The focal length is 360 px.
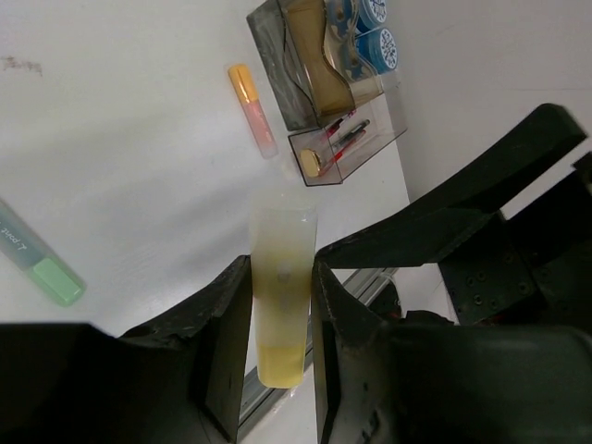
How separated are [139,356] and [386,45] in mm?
596

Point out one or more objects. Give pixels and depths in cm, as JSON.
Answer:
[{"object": "green highlighter", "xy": [42, 262], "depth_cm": 29.4}]

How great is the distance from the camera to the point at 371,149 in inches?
25.24

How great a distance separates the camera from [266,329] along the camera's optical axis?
0.522 ft

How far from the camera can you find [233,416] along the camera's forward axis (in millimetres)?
111

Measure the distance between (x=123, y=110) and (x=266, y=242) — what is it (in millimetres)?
291

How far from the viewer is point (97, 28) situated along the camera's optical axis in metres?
0.330

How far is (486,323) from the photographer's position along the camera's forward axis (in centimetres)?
18.1

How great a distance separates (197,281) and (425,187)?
55.1 centimetres

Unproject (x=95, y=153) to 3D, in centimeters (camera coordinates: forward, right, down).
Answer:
(32.9, -18.3, -6.6)

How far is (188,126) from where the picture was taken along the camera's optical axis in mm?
395

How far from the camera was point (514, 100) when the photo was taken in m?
0.595

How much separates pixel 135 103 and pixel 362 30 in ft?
1.185

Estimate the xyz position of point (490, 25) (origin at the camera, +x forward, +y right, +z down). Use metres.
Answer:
(0.573, 0.311, -0.319)

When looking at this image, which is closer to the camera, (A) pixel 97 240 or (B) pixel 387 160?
(A) pixel 97 240

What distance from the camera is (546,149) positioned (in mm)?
140

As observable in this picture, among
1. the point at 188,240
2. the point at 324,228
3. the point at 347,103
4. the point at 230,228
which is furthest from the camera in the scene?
the point at 324,228

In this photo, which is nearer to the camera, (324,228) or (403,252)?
(403,252)
